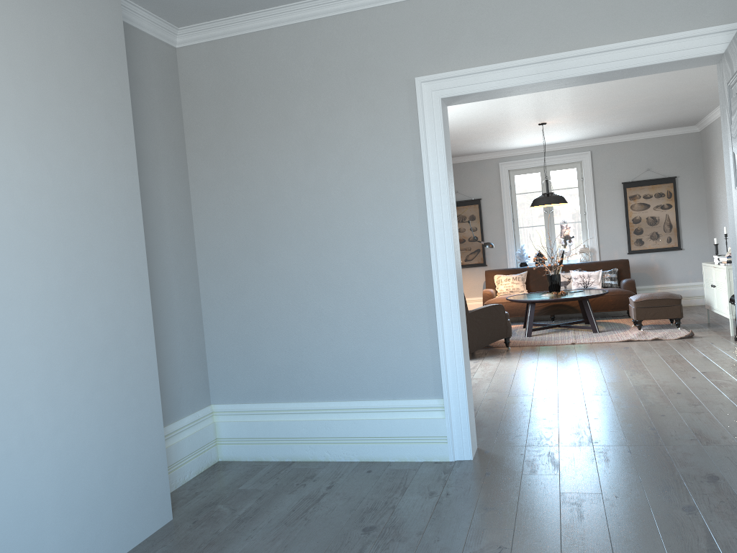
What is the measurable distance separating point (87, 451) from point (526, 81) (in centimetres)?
282

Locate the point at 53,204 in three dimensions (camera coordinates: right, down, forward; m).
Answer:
(-1.28, -0.28, 2.59)

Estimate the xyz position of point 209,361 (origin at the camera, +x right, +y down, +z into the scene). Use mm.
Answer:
(-1029, 577, 4119)

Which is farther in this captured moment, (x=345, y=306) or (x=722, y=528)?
(x=345, y=306)

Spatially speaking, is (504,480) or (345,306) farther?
(345,306)

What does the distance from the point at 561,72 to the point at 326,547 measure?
2643 mm

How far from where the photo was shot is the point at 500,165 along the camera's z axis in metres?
10.6

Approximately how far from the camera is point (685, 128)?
9.74m

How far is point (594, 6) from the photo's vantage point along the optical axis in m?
3.37

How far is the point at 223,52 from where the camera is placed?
398cm

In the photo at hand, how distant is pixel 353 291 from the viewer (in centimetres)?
382

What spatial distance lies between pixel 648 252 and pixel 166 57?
8309 millimetres

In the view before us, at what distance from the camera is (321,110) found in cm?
382

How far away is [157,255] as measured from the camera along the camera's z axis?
146 inches

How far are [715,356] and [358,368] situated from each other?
12.7ft

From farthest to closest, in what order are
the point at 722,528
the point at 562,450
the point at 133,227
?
the point at 562,450 → the point at 133,227 → the point at 722,528

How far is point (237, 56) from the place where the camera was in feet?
13.0

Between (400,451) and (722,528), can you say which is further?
(400,451)

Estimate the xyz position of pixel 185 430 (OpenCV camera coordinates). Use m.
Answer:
(-1.09, 0.94, 3.80)

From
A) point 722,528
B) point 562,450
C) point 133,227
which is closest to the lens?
point 722,528

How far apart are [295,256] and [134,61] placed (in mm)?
1445

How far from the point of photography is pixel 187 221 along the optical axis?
4.04m

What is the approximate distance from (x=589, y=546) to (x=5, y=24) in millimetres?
3028
